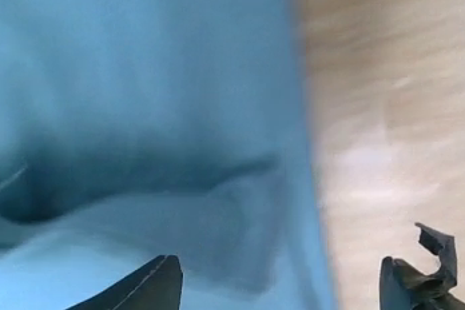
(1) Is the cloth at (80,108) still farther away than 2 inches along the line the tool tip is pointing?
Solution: yes
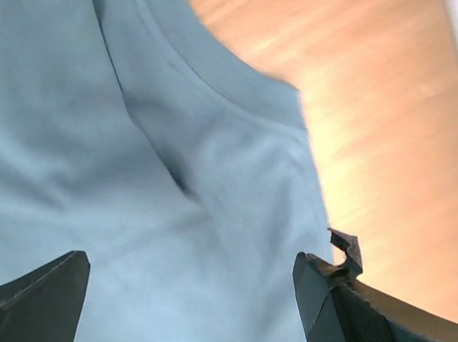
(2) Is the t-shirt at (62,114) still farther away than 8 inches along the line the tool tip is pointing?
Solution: no
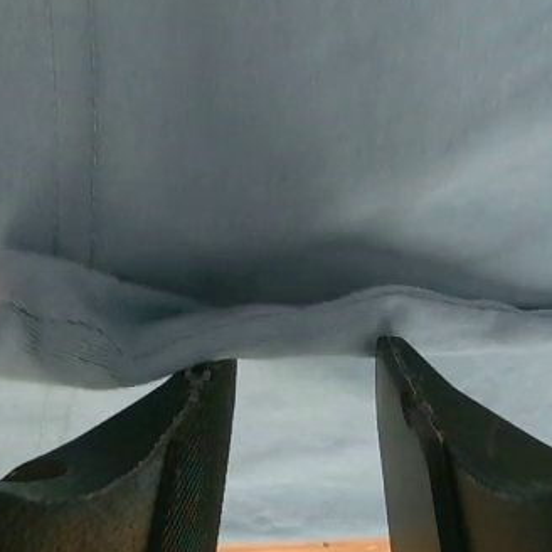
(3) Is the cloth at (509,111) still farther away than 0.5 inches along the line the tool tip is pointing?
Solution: yes
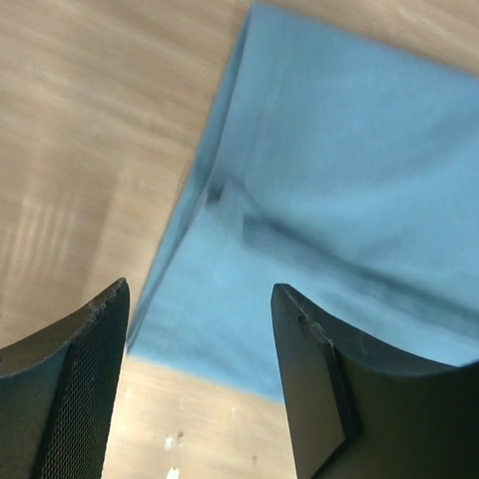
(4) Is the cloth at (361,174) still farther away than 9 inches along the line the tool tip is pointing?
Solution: no
